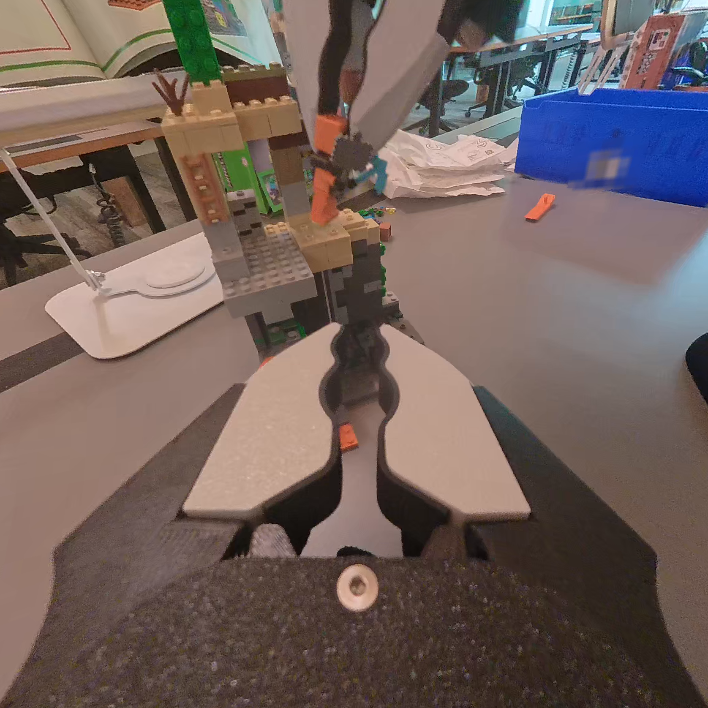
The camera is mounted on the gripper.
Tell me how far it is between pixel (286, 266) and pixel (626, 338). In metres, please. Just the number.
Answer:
0.270
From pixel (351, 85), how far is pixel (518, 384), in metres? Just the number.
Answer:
0.209
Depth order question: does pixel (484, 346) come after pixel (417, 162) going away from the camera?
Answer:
no
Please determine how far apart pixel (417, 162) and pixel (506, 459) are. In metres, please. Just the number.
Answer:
0.528
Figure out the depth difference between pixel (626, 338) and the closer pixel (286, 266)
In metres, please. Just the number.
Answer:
0.075
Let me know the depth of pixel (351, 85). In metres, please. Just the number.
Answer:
0.160
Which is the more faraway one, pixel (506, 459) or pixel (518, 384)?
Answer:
pixel (518, 384)
